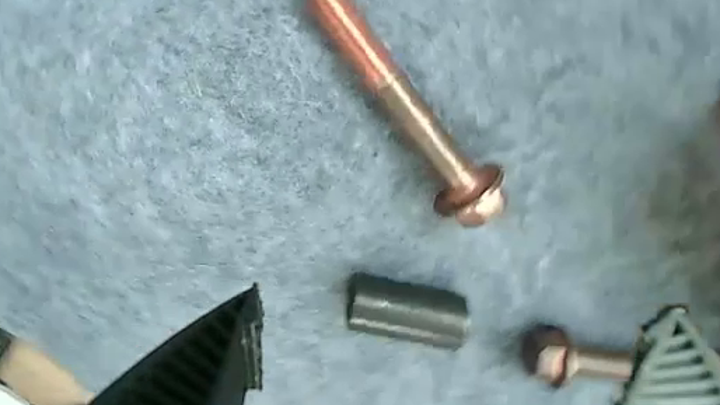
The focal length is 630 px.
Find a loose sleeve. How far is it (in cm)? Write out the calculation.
Position in the image: (408, 309)
Opposite edges: (400, 338), (411, 283)
Span in pixels = sqrt((411 - 400)^2 + (338 - 283)^2) = 56 px
True span: about 1.7 cm
Distance = focal length * true span / span in pixels = 630 * 1.7 / 56 = 19.1 cm
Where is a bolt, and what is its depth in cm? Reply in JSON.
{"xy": [570, 359], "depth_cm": 18.9}
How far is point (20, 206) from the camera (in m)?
0.20
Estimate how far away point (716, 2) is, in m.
0.15
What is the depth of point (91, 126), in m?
0.18
